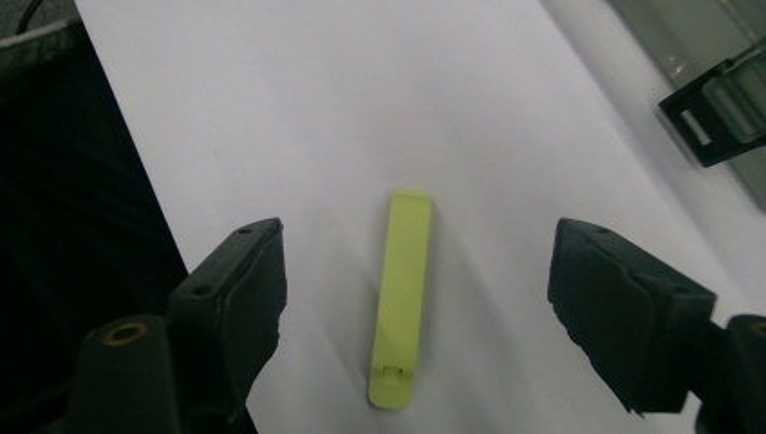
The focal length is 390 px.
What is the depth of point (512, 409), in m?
0.124
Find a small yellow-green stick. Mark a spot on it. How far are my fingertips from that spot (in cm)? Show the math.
Where the fingertips would meet: at (413, 239), depth: about 11.2 cm
Small yellow-green stick: at (400, 304), depth: about 12.2 cm
Ahead = object depth - fingertip depth = 12.2 - 11.2 = 1.0 cm
Right of the fingertips: about -0.3 cm
Down from the fingertips: about 2.1 cm
Total distance = sqrt(ahead^2 + right^2 + down^2) = sqrt(1.0^2 + (-0.3)^2 + 2.1^2) = 2.3 cm
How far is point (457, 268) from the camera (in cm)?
13.1
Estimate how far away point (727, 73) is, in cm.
11.2
